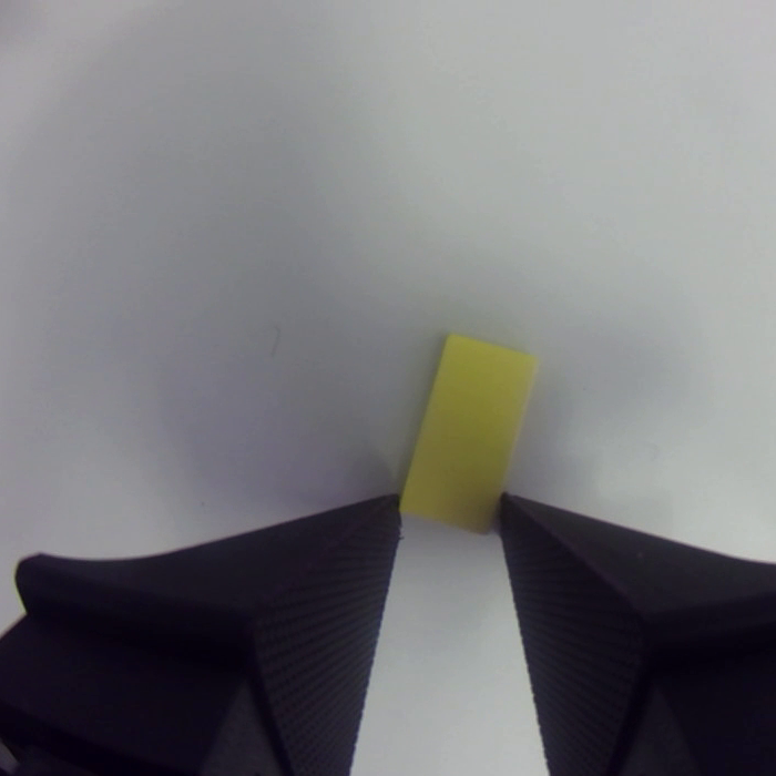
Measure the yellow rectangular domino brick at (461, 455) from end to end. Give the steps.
Actual size ≈ 4.4 cm
Endpoints: (443, 522), (493, 345)
Size in the image = √((493 - 443)² + (522 - 345)²) = 184 px
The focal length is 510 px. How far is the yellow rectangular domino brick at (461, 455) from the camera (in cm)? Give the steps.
Distance from the camera = focal length × actual size / size in the image = 510 × 4.4 / 184 = 12.2 cm
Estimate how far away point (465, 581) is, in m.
0.115
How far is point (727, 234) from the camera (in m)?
0.116
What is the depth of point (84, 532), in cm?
12.0
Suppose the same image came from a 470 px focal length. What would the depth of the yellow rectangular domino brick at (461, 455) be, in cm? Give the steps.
Distance from the camera = focal length × actual size / size in the image = 470 × 4.4 / 184 = 11.2 cm
